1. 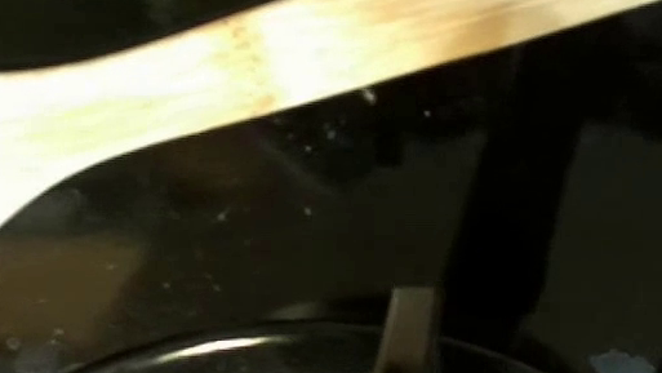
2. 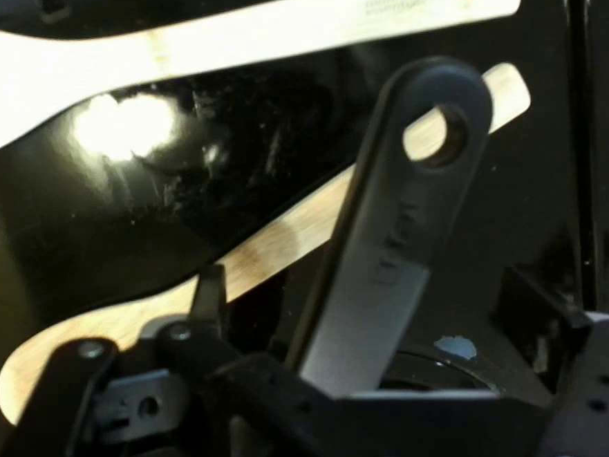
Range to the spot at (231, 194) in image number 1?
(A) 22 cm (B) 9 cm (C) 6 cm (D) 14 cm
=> (A) 22 cm
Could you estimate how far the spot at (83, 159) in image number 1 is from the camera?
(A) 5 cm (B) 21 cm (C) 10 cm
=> (B) 21 cm
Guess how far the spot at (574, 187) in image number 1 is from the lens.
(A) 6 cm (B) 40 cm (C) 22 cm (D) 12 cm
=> (C) 22 cm
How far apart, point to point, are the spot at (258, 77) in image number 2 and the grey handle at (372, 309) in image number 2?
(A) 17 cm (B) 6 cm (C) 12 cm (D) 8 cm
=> (C) 12 cm
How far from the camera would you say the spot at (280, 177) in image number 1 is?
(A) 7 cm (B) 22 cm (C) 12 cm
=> (B) 22 cm
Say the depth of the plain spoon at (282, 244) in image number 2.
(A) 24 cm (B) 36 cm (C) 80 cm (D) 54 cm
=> (A) 24 cm
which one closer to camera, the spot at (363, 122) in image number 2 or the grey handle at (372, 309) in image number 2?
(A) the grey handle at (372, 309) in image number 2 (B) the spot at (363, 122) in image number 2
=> (A) the grey handle at (372, 309) in image number 2
